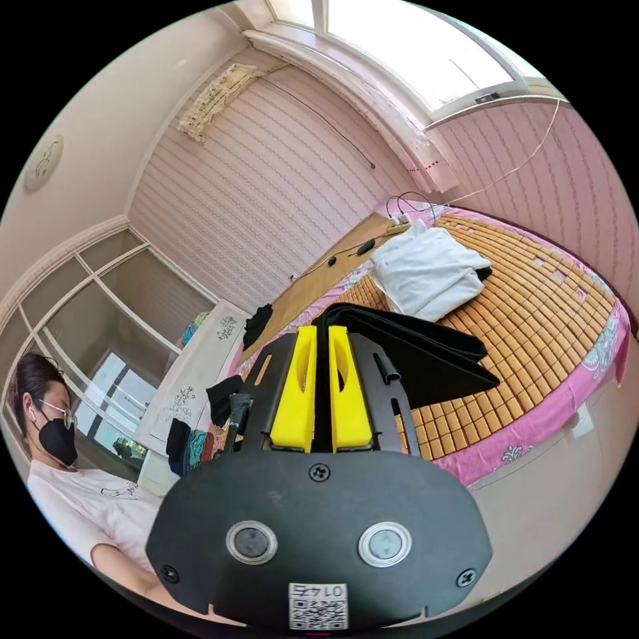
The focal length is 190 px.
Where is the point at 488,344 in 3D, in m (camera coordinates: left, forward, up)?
(-0.380, 0.322, -0.039)

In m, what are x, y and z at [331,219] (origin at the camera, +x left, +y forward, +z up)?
(-0.103, 1.594, 1.013)

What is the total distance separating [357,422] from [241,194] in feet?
6.466

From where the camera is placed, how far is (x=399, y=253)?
55.7cm

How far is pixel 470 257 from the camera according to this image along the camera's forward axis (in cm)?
41.0

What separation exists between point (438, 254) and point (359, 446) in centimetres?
58.0

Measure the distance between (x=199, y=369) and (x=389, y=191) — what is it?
7.864 ft

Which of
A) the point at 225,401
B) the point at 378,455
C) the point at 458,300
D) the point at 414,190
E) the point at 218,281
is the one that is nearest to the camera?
the point at 378,455

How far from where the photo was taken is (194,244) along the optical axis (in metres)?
1.624

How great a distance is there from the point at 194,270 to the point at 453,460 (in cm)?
247.3

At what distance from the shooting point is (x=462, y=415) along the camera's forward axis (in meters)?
0.277

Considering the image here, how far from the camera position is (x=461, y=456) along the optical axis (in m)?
0.233

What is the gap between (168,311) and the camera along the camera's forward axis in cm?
203.4

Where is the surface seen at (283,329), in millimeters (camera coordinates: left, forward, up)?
(261, 1300, -14)

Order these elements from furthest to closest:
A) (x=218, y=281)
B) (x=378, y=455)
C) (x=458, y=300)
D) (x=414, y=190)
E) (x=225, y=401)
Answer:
(x=218, y=281), (x=414, y=190), (x=225, y=401), (x=458, y=300), (x=378, y=455)

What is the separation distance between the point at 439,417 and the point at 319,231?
1.763 meters

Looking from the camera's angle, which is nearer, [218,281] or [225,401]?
[225,401]

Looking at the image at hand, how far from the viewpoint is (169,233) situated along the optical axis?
1494mm

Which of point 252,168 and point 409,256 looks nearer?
point 409,256

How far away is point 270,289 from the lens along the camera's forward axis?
2.020 metres

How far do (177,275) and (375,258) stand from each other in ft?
7.463

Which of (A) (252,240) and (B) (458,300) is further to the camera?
(A) (252,240)

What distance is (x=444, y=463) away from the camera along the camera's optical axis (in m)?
0.249
